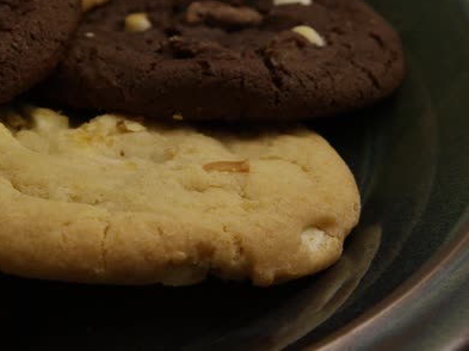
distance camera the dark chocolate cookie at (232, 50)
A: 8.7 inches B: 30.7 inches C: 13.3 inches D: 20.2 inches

A

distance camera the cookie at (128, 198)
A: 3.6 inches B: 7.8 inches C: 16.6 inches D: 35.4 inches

B

